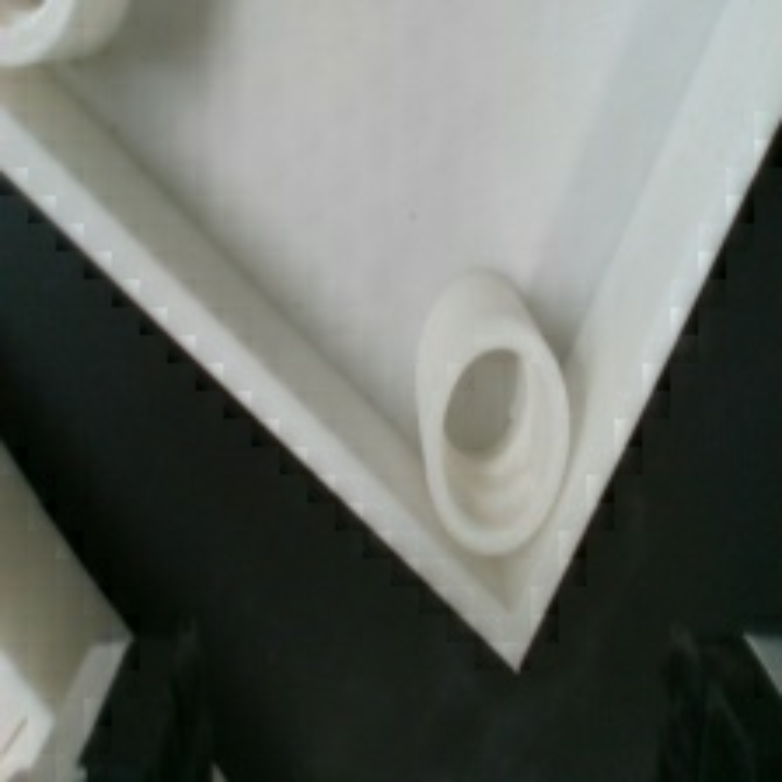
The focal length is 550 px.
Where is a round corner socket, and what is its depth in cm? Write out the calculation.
Position in the image: (493, 500)
Endpoints: (420, 413), (567, 413)
Size in pixels = 567 − 420 = 147 px
Actual size ≈ 3.3 cm
Distance = focal length × actual size / size in pixels = 550 × 3.3 / 147 = 12.3 cm
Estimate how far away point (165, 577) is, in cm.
15.6
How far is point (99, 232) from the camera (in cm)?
11.0
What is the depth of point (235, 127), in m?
0.13
